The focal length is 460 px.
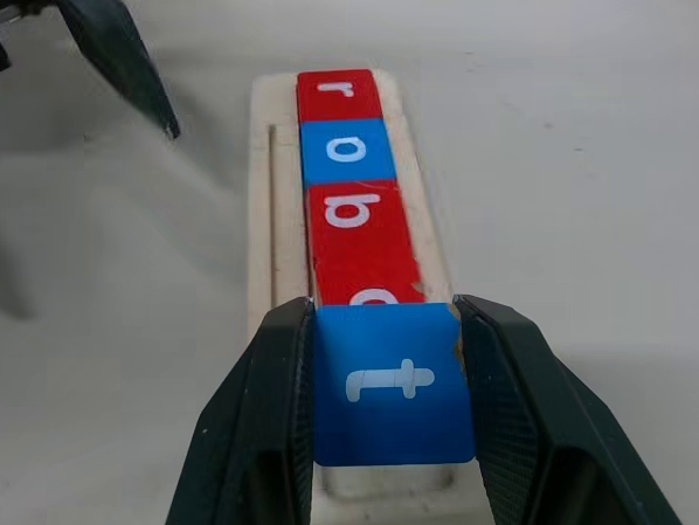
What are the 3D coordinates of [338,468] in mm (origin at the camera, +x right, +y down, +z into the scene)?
(-3, 48, 108)

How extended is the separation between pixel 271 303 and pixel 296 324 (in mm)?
53

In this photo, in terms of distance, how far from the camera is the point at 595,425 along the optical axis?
6.2cm

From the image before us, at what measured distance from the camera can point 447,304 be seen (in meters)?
0.091

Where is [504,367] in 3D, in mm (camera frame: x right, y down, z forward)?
(24, 16, 71)

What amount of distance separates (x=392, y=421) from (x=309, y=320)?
0.079 feet

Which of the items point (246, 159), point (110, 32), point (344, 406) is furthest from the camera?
point (246, 159)

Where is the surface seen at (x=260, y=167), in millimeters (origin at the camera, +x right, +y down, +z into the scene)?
(-32, -33, 162)

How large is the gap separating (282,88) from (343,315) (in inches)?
4.95

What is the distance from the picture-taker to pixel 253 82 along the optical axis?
19.1 centimetres

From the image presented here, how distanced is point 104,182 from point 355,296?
0.102m

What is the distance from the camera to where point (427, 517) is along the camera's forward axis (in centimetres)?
10.3

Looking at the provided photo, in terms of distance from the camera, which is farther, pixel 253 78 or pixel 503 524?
pixel 253 78

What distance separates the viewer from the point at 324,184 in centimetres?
14.9

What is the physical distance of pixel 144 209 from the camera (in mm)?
155

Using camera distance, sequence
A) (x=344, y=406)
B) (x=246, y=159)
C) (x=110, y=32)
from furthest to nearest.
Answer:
(x=246, y=159) → (x=110, y=32) → (x=344, y=406)

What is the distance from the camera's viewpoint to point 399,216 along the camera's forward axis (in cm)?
14.2

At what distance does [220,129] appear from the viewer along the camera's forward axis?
0.176 m

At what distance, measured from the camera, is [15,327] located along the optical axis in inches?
5.12

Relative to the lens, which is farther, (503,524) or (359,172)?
(359,172)

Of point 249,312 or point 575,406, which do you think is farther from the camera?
point 249,312

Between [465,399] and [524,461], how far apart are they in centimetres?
2.2

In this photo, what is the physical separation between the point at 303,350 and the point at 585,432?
1.64 inches
